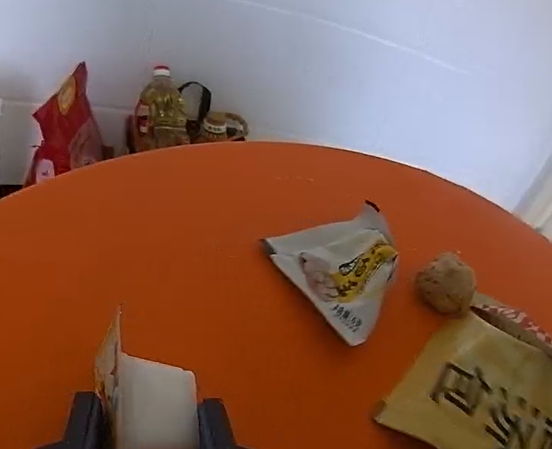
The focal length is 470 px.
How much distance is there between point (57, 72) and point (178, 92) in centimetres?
21.9

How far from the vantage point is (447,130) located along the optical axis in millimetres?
940

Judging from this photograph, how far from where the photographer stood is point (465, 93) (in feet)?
2.884

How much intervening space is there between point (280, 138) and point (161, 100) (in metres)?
0.246

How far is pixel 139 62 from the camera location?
0.761 meters

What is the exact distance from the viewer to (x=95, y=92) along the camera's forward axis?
78.6 cm

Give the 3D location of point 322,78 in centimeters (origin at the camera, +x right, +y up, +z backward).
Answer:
(9.5, 26.0, -83.1)

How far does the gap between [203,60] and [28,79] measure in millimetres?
317

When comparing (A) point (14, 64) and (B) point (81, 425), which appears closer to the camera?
(B) point (81, 425)

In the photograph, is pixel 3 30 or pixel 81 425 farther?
pixel 3 30

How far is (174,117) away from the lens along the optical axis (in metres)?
0.805

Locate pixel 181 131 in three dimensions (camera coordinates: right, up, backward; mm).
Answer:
(-163, 165, -821)

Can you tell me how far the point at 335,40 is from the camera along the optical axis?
0.781 m

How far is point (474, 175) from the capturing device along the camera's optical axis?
1.035 metres

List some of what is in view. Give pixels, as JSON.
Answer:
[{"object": "small white cup", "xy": [155, 418]}]

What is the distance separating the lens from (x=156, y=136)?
2.695 ft

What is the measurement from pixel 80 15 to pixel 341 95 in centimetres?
47.7

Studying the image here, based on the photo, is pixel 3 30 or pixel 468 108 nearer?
pixel 3 30
